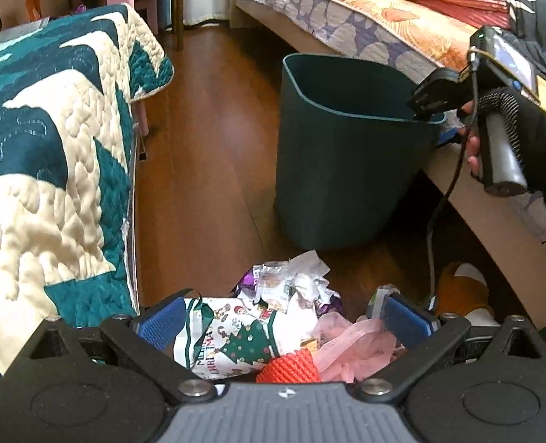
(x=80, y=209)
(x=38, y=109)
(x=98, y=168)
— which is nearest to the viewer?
(x=38, y=109)

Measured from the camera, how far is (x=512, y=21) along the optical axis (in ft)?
1.369

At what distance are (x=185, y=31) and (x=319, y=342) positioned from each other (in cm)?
173.7

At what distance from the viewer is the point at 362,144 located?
1.192ft

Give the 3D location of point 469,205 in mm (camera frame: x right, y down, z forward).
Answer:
(295, -24, 395)

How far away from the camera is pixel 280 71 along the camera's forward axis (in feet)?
3.591

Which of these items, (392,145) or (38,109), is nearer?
(38,109)

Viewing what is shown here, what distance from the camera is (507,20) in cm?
42.8

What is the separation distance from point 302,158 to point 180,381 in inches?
14.95

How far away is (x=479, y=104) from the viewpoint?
0.707ft

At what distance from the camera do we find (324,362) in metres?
0.340

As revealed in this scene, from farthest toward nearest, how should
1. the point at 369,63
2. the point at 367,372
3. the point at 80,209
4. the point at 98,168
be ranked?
the point at 369,63
the point at 367,372
the point at 98,168
the point at 80,209

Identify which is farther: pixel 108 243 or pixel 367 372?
pixel 367 372

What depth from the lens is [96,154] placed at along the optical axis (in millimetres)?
213

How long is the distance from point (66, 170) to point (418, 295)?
55.7 cm

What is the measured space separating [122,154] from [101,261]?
0.442 feet

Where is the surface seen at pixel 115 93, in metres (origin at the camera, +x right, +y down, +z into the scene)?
(-0.184, -0.149, 0.301)

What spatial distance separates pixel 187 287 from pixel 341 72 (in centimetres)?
44.3

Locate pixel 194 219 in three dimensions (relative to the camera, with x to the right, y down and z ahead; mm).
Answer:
(-153, -5, 589)

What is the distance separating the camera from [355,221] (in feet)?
1.618

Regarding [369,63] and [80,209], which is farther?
[369,63]

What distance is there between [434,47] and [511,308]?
1.413ft

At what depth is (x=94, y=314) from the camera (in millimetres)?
159
